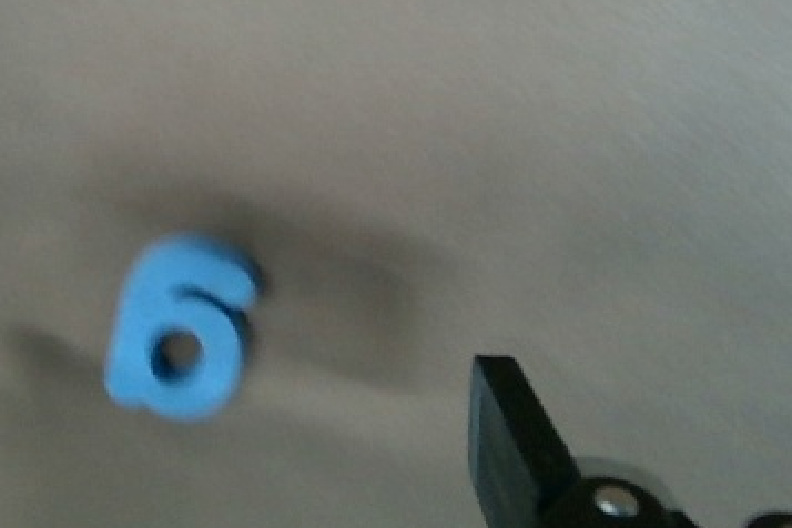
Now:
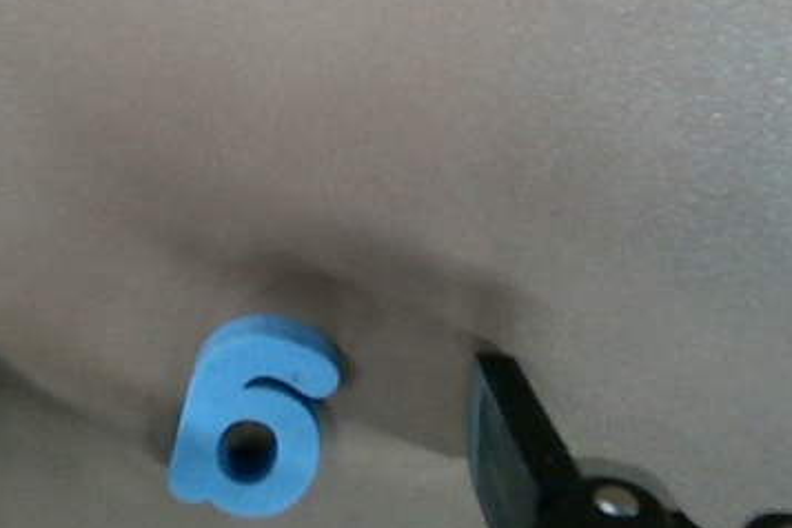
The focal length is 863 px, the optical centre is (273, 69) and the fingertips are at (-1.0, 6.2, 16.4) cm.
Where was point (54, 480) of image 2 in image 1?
[3, 390]
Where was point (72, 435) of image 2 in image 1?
[19, 349]
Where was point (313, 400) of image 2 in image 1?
[235, 311]
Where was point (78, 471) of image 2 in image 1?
[26, 382]
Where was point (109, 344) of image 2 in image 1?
[53, 269]
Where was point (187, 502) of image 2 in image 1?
[125, 407]
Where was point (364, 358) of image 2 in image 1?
[283, 275]
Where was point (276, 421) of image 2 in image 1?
[201, 329]
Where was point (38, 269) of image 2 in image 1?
out of view
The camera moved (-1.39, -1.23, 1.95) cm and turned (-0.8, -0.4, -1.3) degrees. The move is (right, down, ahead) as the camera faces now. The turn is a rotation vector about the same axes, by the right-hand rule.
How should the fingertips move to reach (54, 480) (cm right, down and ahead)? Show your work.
In image 1: (3, 390)
Lens distortion: small
With the camera's turn undone = (3, 390) rotated by (0.8, 0.4, 1.3) degrees = (4, 370)
Shift in y = 370 - 480 = -110 px
Pixels from centre = 370 - 69 = 301 px
Depth = (focal length · move down - pixels from centre · move ahead) / shift = (863 · (-1.23) - 301 · 1.95) / (-110) = (-1061.49 - 586.95) / (-110) = -1648.44 / (-110) = 15.0 cm
Right of the camera = (x - centre x) · depth / focal length = (54 - 273) · 15.0 / 863 = -3.8 cm
Down from the camera = (y - centre y) · depth / focal length = (480 - 69) · 15.0 / 863 = 7.1 cm
Offset = (right, down, depth) - fingertips = (-3.8, 7.1, 15.0) - (-1.0, 6.2, 16.4) = (-2.8, 0.9, -1.4) cm
If I closed now, would that point be between the fingertips? maybe
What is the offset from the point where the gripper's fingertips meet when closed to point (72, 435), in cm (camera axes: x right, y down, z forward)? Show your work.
In image 1: (19, 349)
Lens distortion: small
With the camera's turn undone = (19, 349) rotated by (0.8, 0.4, 1.3) degrees = (21, 329)
Shift in y = 329 - 435 = -106 px
Pixels from centre = 329 - 69 = 260 px
Depth = (focal length · move down - pixels from centre · move ahead) / shift = (863 · (-1.23) - 260 · 1.95) / (-106) = (-1061.49 - 507) / (-106) = -1568.49 / (-106) = 14.8 cm
Right of the camera = (x - centre x) · depth / focal length = (72 - 273) · 14.8 / 863 = -3.4 cm
Down from the camera = (y - centre y) · depth / focal length = (435 - 69) · 14.8 / 863 = 6.3 cm
Offset = (right, down, depth) - fingertips = (-3.4, 6.3, 14.8) - (-1.0, 6.2, 16.4) = (-2.4, 0.1, -1.6) cm
If I closed now, would that point be between the fingertips? maybe
